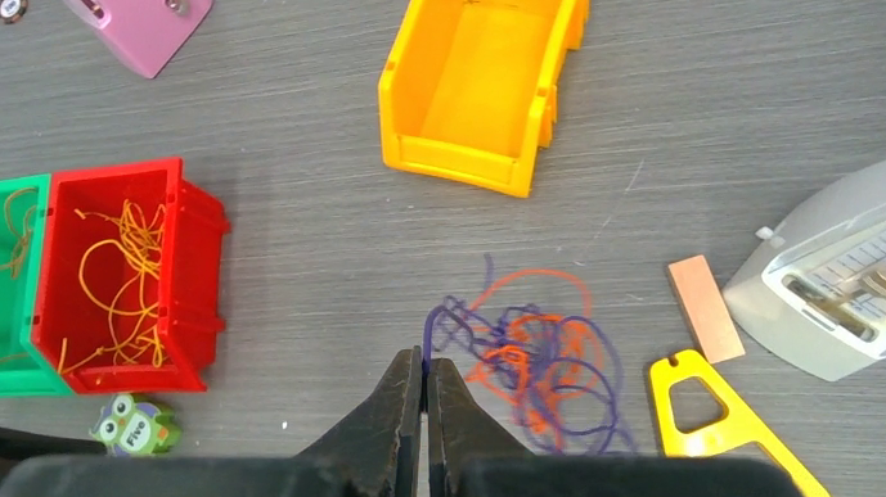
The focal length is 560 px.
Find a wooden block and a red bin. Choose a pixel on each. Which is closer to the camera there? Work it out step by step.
Wooden block: at (706, 313), depth ~ 38.6 cm
Red bin: at (77, 326), depth ~ 45.7 cm
Compare the depths: 38.6 < 45.7
Answer: wooden block
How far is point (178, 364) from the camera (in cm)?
42.1
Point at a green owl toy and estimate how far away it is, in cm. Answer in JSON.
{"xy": [134, 428], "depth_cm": 46.0}
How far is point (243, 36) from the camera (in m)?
0.536
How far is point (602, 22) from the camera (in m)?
0.458
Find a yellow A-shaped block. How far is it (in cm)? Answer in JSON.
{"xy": [740, 429], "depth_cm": 36.5}
